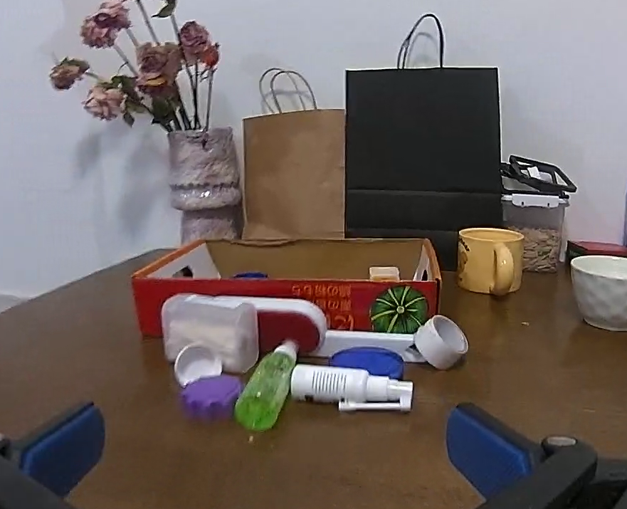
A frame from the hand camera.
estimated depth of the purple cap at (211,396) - 40.2 cm
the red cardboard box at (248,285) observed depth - 53.9 cm
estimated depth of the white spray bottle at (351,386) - 40.6 cm
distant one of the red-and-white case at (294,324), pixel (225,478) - The red-and-white case at (294,324)
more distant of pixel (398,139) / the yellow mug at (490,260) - Pixel (398,139)
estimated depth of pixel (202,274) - 73.3 cm
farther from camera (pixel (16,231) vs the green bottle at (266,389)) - Pixel (16,231)
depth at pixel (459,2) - 84.9 cm
